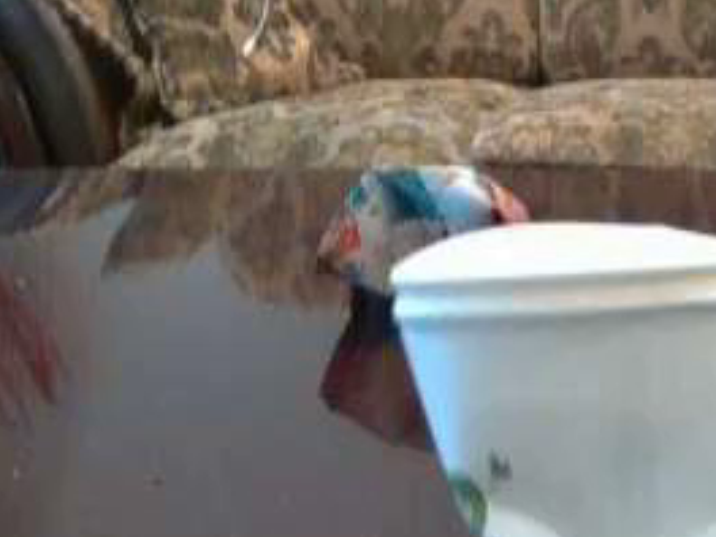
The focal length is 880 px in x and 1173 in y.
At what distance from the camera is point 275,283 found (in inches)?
22.20

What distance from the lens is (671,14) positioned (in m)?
1.509

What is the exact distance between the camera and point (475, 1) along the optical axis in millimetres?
1648

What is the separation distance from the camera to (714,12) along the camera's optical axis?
58.28 inches

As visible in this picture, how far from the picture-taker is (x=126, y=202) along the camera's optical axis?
2.499 feet

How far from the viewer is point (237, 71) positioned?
1466 mm

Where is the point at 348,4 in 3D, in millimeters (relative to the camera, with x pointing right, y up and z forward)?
(-10, 372, 1728)

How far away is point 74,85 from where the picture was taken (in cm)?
137.4

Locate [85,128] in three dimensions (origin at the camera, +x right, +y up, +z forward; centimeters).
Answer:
(-37.2, 14.5, 137.4)

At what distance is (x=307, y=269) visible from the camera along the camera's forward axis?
0.580 metres

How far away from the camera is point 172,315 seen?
1.746 feet

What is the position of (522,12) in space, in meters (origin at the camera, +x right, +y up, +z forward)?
(0.302, 0.355, 1.619)

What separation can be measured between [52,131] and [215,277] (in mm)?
879
